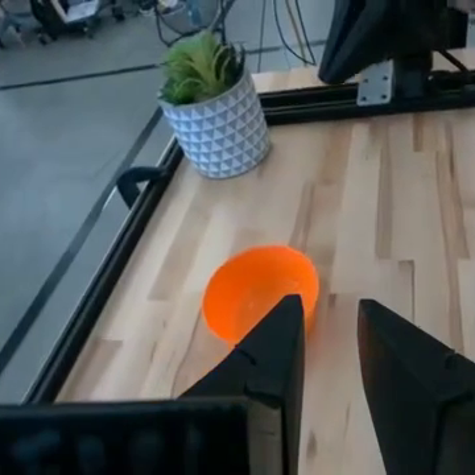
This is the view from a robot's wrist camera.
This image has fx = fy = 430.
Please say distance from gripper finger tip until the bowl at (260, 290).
approx 0.366 m
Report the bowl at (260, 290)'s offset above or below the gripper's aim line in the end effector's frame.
0.156 m down
